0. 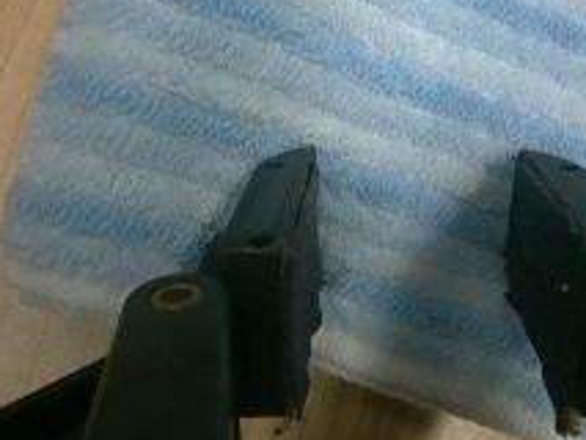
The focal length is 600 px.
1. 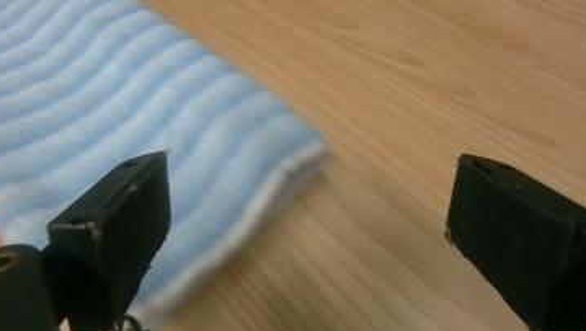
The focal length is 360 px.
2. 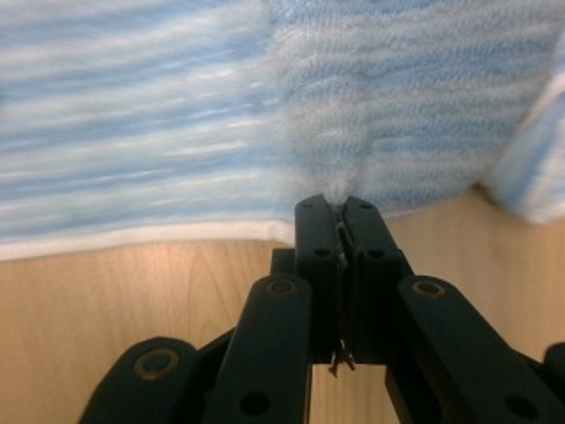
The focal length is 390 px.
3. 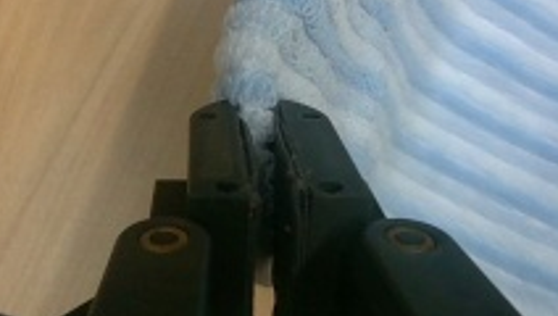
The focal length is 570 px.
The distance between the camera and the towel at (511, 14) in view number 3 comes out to 8 inches.
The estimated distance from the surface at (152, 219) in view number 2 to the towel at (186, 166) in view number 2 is 1 inch.
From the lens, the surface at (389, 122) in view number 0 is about 4 inches away.
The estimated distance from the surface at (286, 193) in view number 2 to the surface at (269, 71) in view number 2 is 2 inches.
